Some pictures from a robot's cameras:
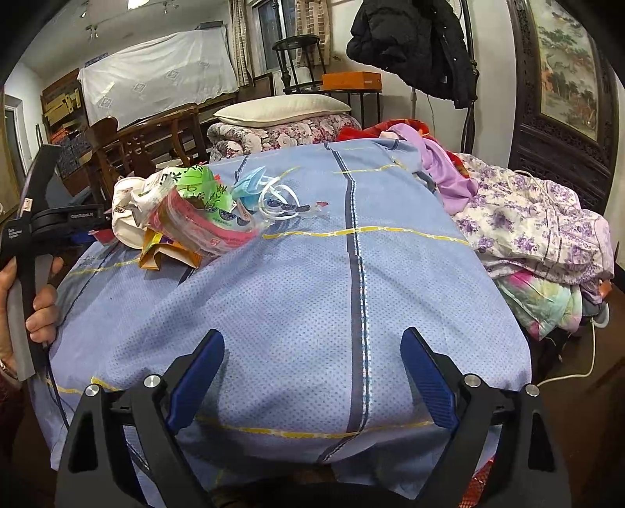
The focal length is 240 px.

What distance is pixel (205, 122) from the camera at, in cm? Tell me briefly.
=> 245.0 centimetres or so.
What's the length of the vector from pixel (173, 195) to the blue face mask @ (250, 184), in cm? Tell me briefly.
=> approx 8.4 centimetres
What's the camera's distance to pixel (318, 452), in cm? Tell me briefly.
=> It's roughly 9.9 centimetres from the lens.
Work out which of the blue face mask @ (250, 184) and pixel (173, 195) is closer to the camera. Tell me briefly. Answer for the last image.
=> Pixel (173, 195) sits closer.
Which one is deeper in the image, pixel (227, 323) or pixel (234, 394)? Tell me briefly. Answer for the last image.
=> Pixel (227, 323) is the farther one.
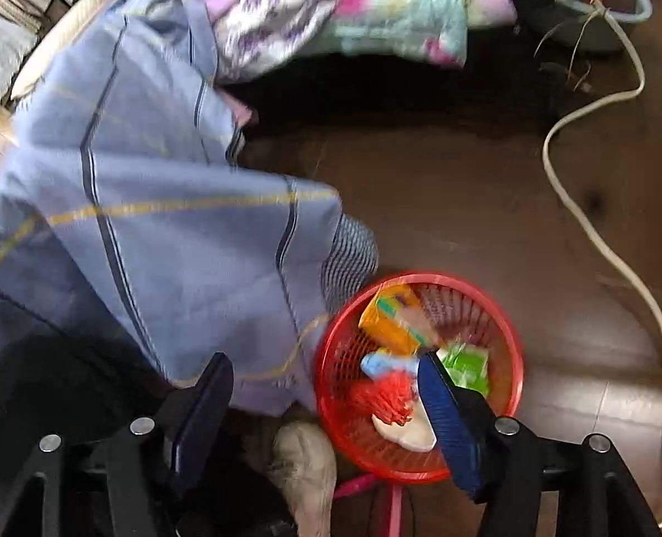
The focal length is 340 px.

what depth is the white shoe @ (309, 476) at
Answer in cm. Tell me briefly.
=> 41.9 centimetres, roughly.
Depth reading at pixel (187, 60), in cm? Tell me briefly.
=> Its depth is about 44.5 centimetres.
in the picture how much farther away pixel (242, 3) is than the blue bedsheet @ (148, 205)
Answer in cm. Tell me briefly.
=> The gap is 22.3 centimetres.
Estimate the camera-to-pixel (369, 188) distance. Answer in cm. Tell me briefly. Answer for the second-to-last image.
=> I'd say 25.1 centimetres.
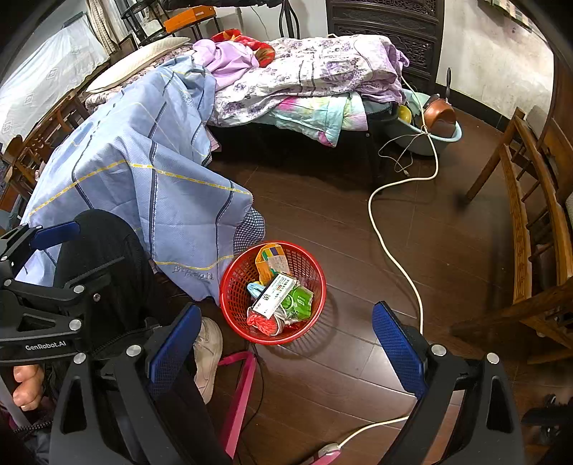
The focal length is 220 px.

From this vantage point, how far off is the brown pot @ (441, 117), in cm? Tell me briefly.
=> Looks like 56.4 centimetres.
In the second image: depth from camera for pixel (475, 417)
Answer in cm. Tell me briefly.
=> About 8.1 centimetres.
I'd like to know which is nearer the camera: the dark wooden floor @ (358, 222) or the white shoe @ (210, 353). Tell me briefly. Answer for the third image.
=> Closer: the white shoe
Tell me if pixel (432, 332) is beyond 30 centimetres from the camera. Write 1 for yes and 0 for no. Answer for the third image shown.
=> 1
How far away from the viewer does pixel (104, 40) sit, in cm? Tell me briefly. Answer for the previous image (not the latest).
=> Close to 31.6 centimetres.
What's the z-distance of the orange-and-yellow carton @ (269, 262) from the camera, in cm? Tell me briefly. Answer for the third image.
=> About 46.0 centimetres from the camera.
